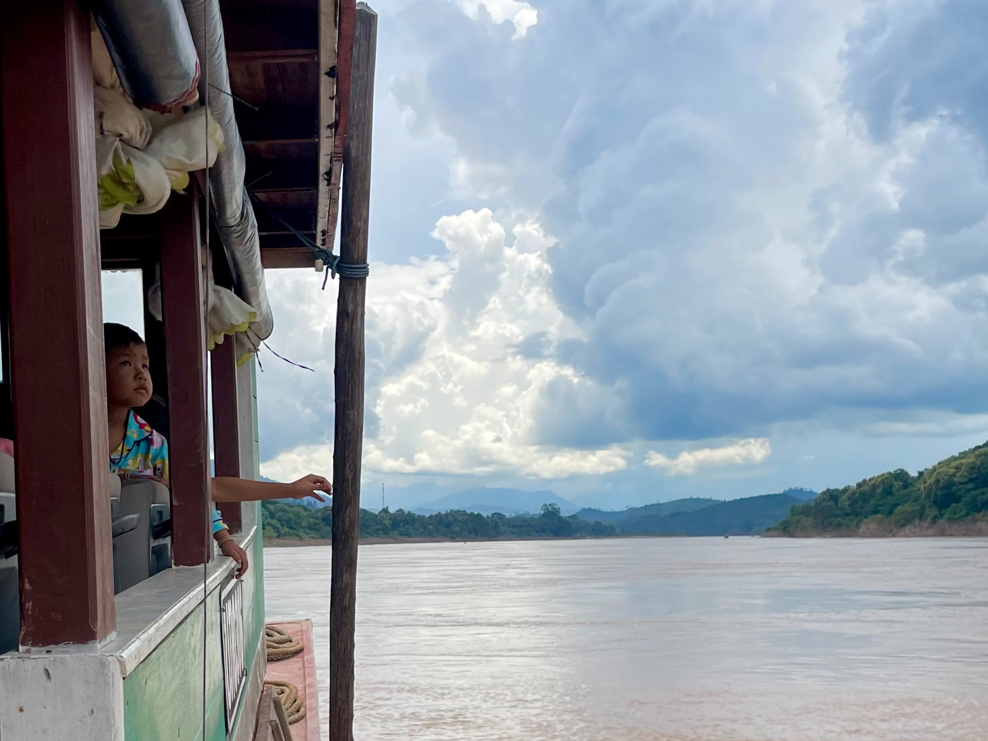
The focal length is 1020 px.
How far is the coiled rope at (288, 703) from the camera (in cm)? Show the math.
Edge pixels: (267, 680), (295, 723)
Real size ≈ 35.6 cm
Size in the image = √((295 - 267)² + (723 - 680)²) = 51 px
Distance from the camera = focal length × real size / size in the image = 1020 × 35.6 / 51 = 712.0 cm
